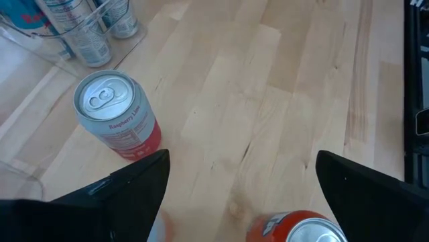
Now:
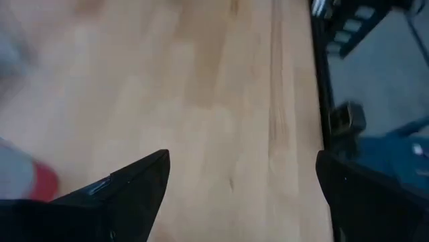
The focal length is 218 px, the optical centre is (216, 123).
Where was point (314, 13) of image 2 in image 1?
[413, 5]
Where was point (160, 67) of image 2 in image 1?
[246, 47]
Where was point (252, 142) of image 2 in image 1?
[329, 129]
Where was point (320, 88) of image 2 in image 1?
[408, 86]
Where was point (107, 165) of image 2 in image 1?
[197, 126]
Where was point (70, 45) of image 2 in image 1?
[170, 19]
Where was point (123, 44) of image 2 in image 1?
[214, 22]
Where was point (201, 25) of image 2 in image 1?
[287, 10]
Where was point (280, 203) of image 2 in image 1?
hidden
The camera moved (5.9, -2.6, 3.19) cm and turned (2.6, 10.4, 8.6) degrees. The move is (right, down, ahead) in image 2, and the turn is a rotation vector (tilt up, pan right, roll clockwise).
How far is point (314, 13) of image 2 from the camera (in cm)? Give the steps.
In image 1: (413, 5)
Lens distortion: small
With the camera's turn undone = (413, 5) rotated by (-2.6, -10.4, -8.6) degrees = (332, 9)
Shift in x = 332 − 314 = 18 px
Pixels from centre = 332 − 216 = 116 px
Depth = (focal length × move right − pixels from centre × move ahead) ÷ shift = (218 × 5.9 − 116 × 3.19) ÷ 18 = (1286.2 − 370.04) ÷ 18 = 916.16 ÷ 18 = 50.9 cm
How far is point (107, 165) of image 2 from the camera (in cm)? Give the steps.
In image 1: (197, 126)
Lens distortion: small
With the camera's turn undone = (197, 126) rotated by (-2.6, -10.4, -8.6) degrees = (158, 142)
Shift in x = 158 − 107 = 51 px
Pixels from centre = 158 − 216 = -58 px
Depth = (focal length × move right − pixels from centre × move ahead) ÷ shift = (218 × 5.9 − (-58) × 3.19) ÷ 51 = (1286.2 − (-185.02)) ÷ 51 = 1471.22 ÷ 51 = 28.8 cm
